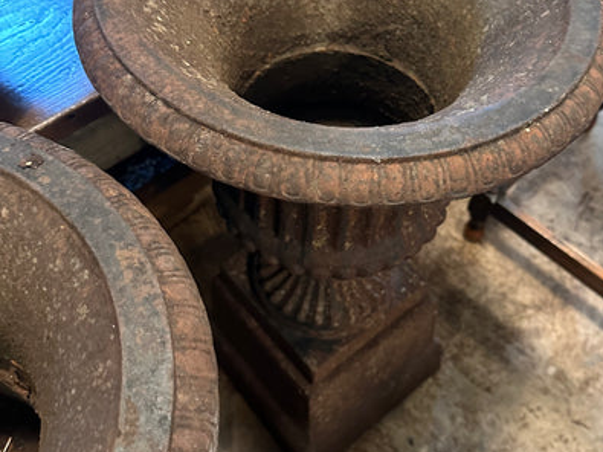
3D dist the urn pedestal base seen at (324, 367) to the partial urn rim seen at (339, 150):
0.448 m
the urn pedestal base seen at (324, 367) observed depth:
1.255 m
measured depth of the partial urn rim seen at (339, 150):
0.882 m
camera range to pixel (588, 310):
1.579 m
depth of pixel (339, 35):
1.194 m
